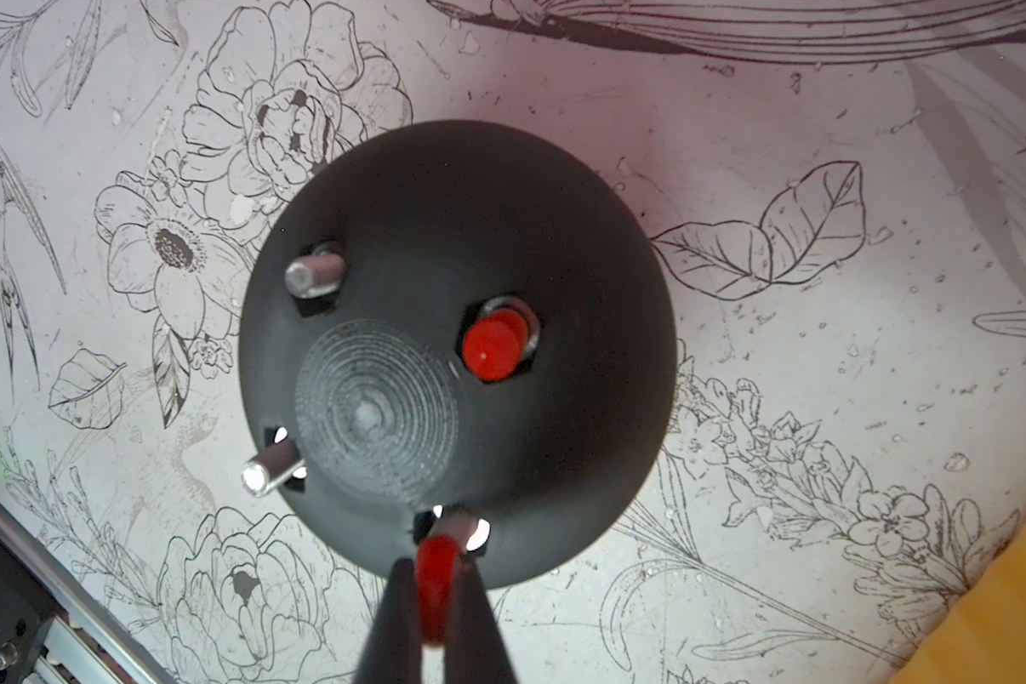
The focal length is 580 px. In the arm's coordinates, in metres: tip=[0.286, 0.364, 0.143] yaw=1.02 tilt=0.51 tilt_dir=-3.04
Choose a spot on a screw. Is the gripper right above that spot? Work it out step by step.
Screw: pixel (458, 526)
Spot straight below the gripper: (459, 545)
Error right in the picture: about 0.000 m
Error up in the picture: about 0.004 m
Picture right, in the arm's axes = (cos(yaw), sin(yaw)) = (cos(1.02), sin(1.02)) = (0.523, 0.852)
Picture up, in the arm's axes = (-sin(yaw), cos(yaw)) = (-0.852, 0.523)
Move = error right * picture right + error up * picture up = 0.000 * (0.523, 0.852) + 0.004 * (-0.852, 0.523) = (-0.003, 0.002) m
New position = tip + move = (0.286, 0.364) + (-0.003, 0.002) = (0.283, 0.366) m
Length of the move = sqrt((-0.003)^2 + 0.002^2) = 0.004 m
Lined up (within 0.02 m)? 0.004 < 0.02, so yes
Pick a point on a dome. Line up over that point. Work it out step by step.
Dome: pixel (557, 208)
Spot straight below the gripper: (459, 545)
Error right in the picture: about 0.014 m
Error up in the picture: about 0.061 m
Picture right, in the arm's axes = (cos(yaw), sin(yaw)) = (cos(1.02), sin(1.02)) = (0.523, 0.852)
Picture up, in the arm's axes = (-sin(yaw), cos(yaw)) = (-0.852, 0.523)
Move = error right * picture right + error up * picture up = 0.014 * (0.523, 0.852) + 0.061 * (-0.852, 0.523) = (-0.045, 0.044) m
New position = tip + move = (0.286, 0.364) + (-0.045, 0.044) = (0.241, 0.408) m
Length of the move = sqrt((-0.045)^2 + 0.044^2) = 0.063 m
Lined up to begin with (within 0.02 m)? 0.063 >= 0.02, so no
